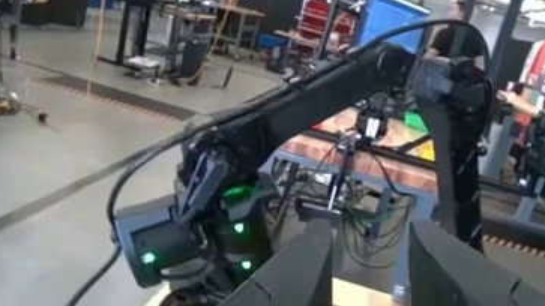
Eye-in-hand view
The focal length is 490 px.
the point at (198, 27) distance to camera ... 598.4 cm
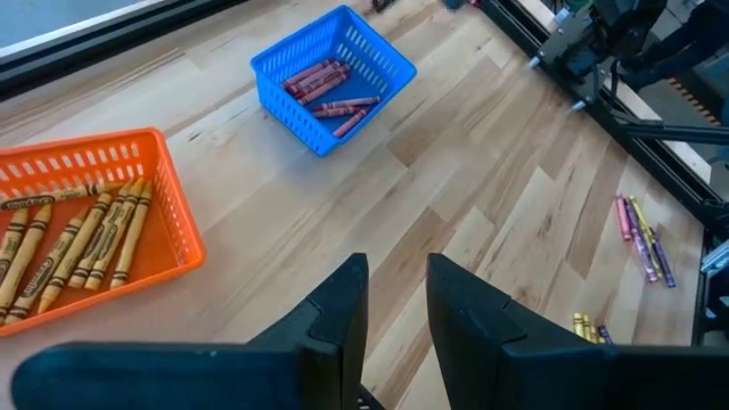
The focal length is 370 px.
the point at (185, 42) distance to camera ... 37.6 cm
